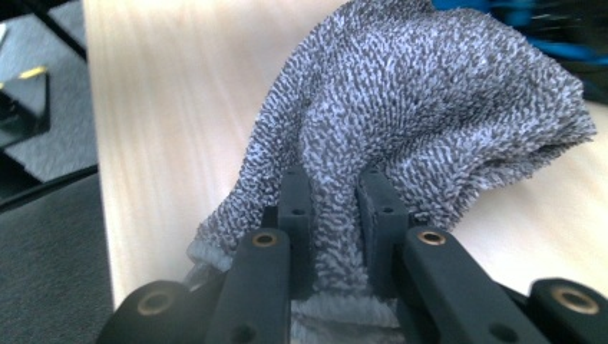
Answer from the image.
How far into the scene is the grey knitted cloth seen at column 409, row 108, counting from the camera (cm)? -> About 8.7 cm.
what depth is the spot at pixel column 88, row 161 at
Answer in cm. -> About 103.7 cm.
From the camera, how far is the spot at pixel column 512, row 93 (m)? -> About 0.087 m.
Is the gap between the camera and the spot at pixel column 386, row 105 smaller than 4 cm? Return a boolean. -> False
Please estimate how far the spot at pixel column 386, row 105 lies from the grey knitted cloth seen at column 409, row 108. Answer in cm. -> About 0.6 cm.
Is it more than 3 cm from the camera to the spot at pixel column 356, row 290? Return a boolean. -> True
